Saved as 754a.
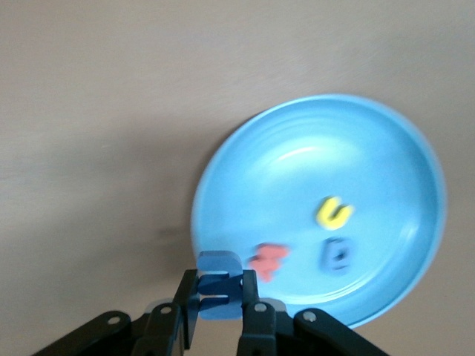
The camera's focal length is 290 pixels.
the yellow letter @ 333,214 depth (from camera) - 241 mm
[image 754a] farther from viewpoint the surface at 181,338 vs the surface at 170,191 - the surface at 170,191
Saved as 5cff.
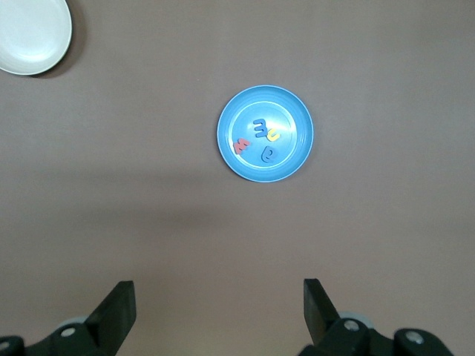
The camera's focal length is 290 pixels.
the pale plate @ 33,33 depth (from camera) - 576 mm
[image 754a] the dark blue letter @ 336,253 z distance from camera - 248 mm
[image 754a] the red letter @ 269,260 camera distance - 243 mm
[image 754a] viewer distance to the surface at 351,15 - 218 mm
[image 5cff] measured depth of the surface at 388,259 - 647 mm
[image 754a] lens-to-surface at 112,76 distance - 216 mm
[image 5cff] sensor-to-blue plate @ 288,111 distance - 598 mm
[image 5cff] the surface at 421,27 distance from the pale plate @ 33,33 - 788 mm
